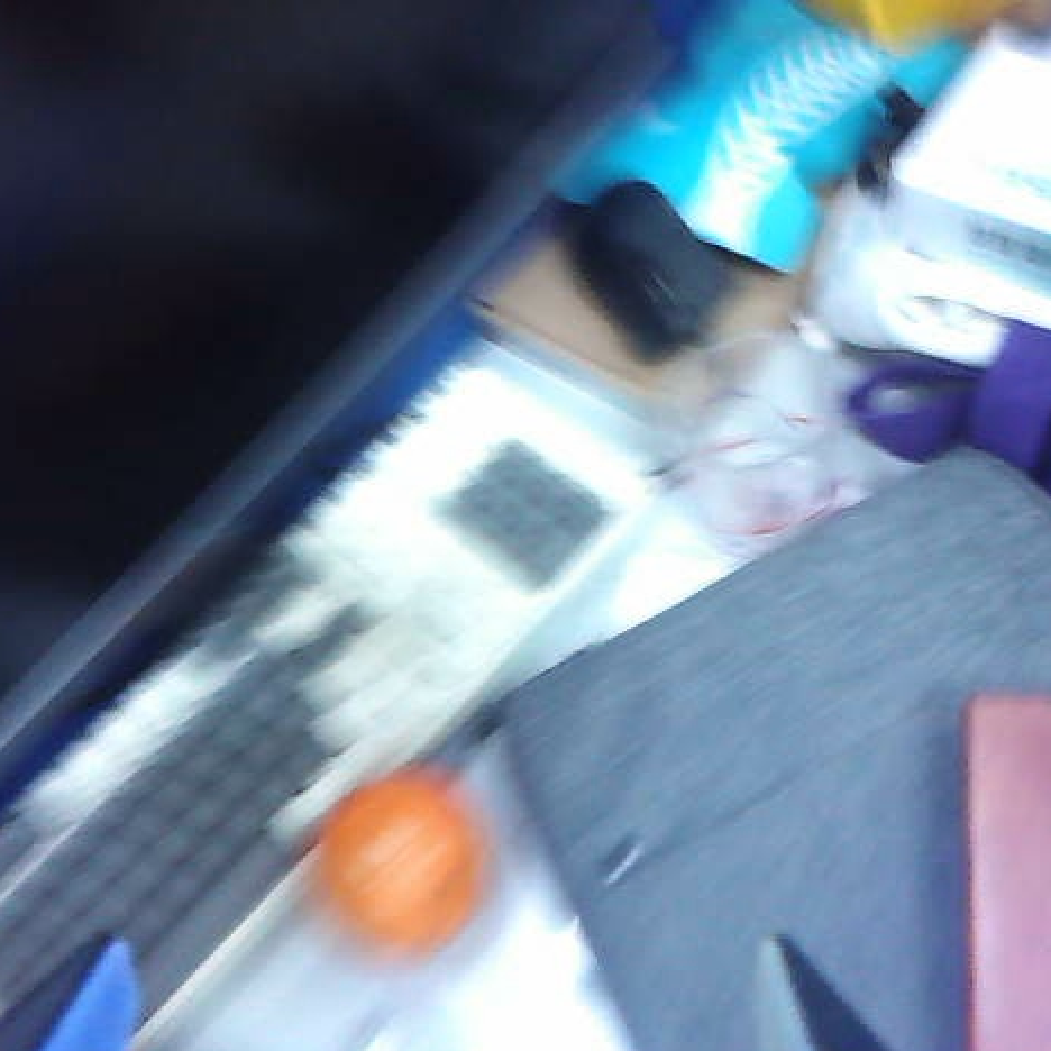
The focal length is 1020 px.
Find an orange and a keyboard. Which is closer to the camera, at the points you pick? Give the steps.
Orange: pixel (400, 843), depth ≈ 42.4 cm
Keyboard: pixel (367, 634), depth ≈ 51.2 cm
Depths: 42.4 < 51.2
Closer: orange
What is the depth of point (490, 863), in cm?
47.4
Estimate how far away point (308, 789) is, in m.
0.480
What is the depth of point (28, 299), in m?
0.304
